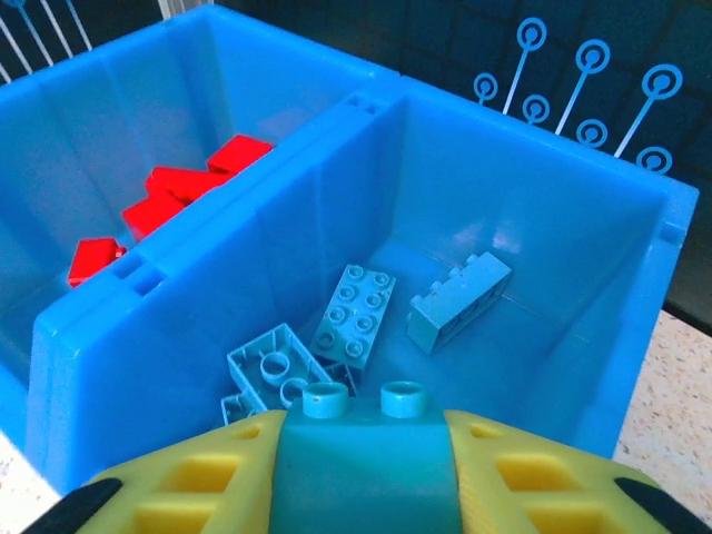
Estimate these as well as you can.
Am I right that the blue bin at [223, 238] is closer to the camera than the point at [579, 401], or not?
Answer:
no
Compute the depth of the light blue lego at [358, 478] in camera coordinates. Round it. Say it as you would aloud.
Answer:
eight centimetres
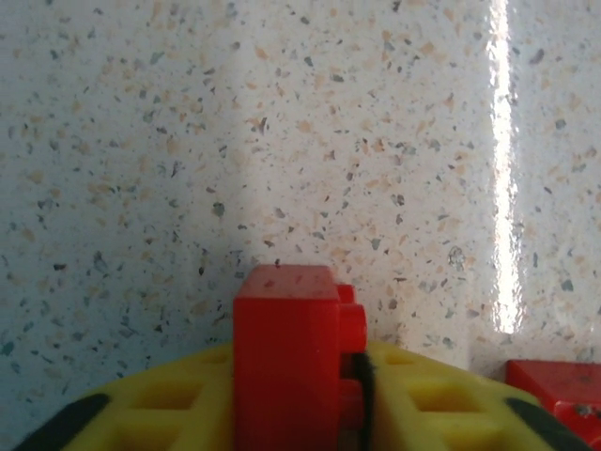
Am I right that the point at [315, 245] is closer to the camera than the bright red brick at [285, 348], or not?
Answer:
no
Compute the depth of the point at [193, 203] in camera coordinates. Round it. Say it as you would aloud.
Answer:
ten centimetres
